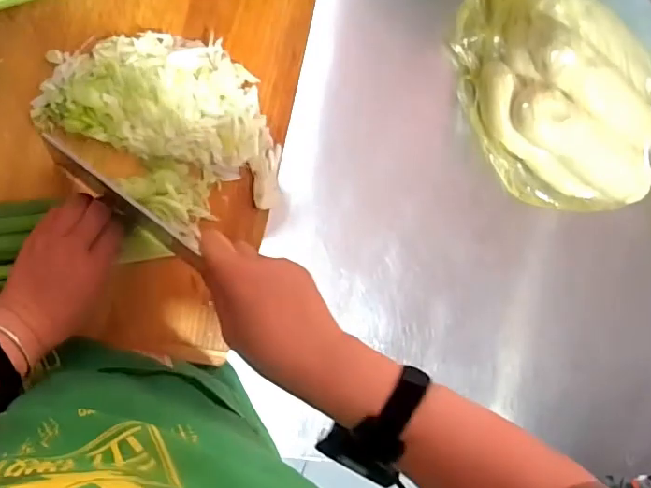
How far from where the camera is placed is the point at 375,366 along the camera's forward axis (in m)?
0.393

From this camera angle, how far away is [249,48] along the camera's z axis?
1.891 feet

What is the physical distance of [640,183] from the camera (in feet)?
2.768

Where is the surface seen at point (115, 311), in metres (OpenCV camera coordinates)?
(-0.206, 0.066, 0.538)

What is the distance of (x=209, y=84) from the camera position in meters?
0.538

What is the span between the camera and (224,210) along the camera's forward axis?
0.585 meters

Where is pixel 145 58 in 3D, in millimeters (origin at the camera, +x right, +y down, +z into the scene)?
(-161, -180, 512)

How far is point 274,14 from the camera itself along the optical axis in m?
0.586

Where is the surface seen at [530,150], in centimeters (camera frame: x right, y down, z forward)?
(28.3, -12.9, 74.1)

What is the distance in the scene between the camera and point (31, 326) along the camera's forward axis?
40.4 cm

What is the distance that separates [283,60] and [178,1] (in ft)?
0.411

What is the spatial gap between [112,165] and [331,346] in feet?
0.926

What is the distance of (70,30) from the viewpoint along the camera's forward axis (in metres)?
0.487

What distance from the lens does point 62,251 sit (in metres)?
0.435
